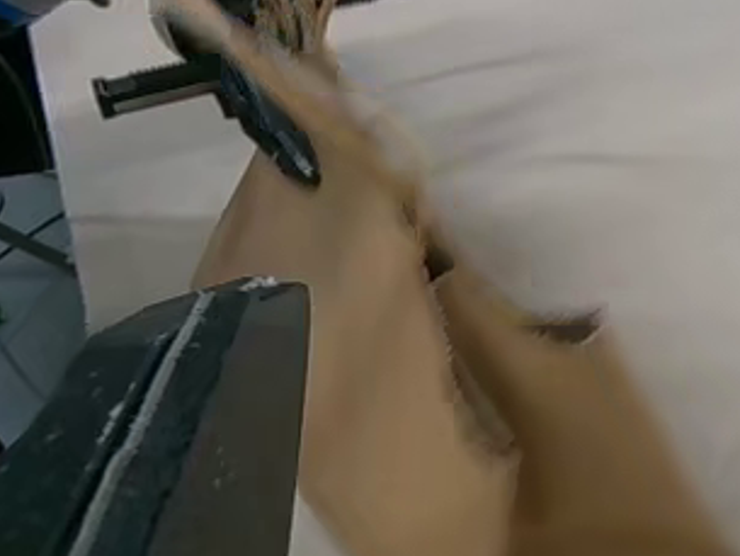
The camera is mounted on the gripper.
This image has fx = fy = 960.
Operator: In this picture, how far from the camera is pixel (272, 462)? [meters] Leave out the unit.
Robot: 0.088
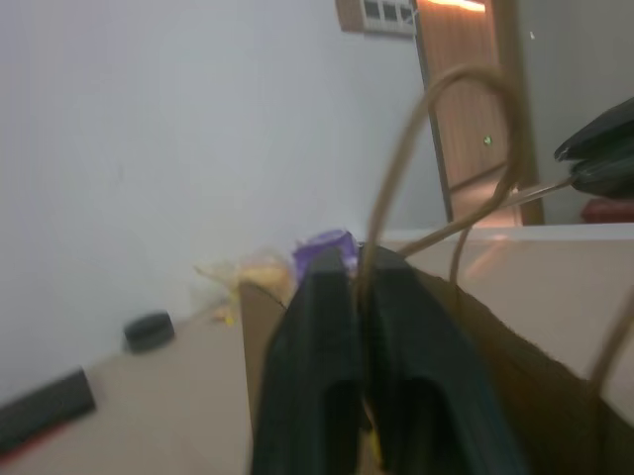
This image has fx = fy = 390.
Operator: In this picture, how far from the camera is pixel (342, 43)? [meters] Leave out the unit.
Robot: 0.932
